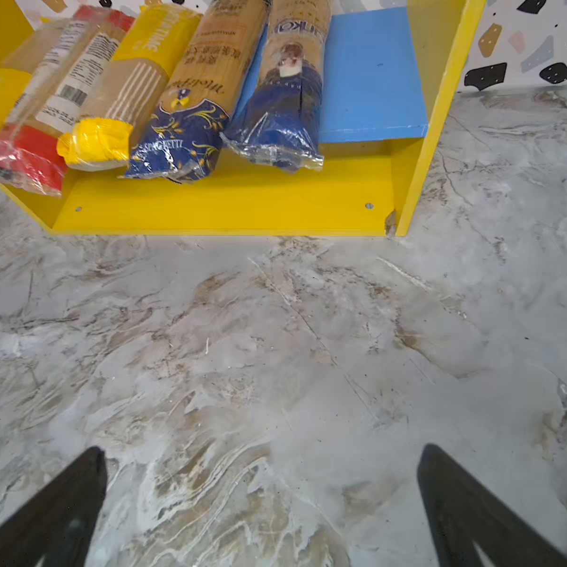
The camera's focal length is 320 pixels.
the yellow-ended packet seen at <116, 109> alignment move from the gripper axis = left 5.0 inches, up 3.4 inches
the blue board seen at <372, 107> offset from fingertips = right 4.1 inches, up 3.5 inches, forward 10.3 inches
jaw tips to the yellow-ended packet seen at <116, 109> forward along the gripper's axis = 10.3 inches
